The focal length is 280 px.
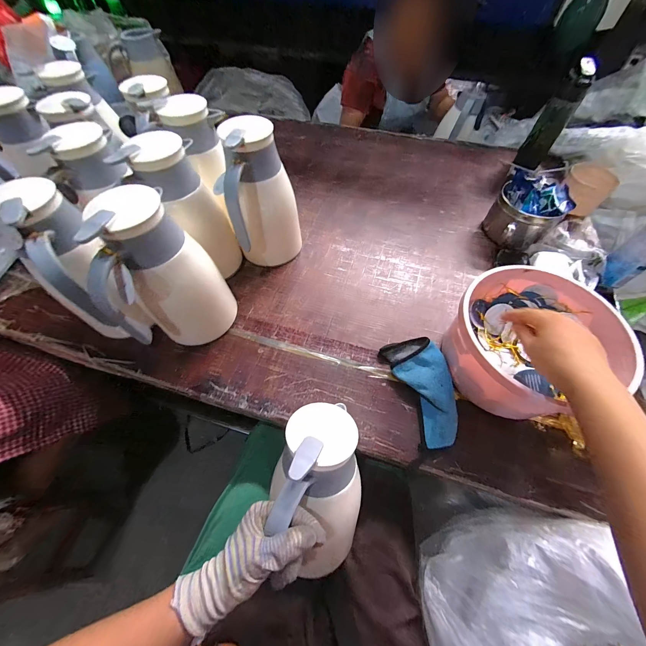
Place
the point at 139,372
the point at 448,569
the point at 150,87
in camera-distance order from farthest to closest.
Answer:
1. the point at 150,87
2. the point at 139,372
3. the point at 448,569

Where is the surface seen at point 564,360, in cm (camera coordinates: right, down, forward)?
(25.8, 4.0, 29.7)

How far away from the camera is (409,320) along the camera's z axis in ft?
1.79

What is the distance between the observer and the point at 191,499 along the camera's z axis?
0.96 m

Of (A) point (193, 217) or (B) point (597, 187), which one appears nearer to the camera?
(A) point (193, 217)

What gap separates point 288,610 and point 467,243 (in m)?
0.75

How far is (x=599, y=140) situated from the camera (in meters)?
0.74

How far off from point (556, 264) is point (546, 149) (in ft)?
1.42

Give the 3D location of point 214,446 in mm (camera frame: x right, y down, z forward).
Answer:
(-397, 453, 1023)

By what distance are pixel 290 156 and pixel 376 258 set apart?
1.567 feet

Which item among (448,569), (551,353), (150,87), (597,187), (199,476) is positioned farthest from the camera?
(199,476)

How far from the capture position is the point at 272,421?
44.6 centimetres

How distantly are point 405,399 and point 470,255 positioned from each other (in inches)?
14.98

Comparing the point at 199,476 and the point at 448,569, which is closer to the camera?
the point at 448,569

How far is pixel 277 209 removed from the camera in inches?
20.86

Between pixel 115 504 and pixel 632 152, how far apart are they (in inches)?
68.49

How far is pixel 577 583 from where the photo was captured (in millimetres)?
327

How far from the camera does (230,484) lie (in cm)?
49.5

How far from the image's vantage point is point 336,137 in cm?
89.8

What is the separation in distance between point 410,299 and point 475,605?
470 mm

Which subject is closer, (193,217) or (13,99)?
(193,217)

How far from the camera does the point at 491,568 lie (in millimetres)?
377

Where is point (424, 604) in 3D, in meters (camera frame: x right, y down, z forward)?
(0.144, 0.400, 0.397)
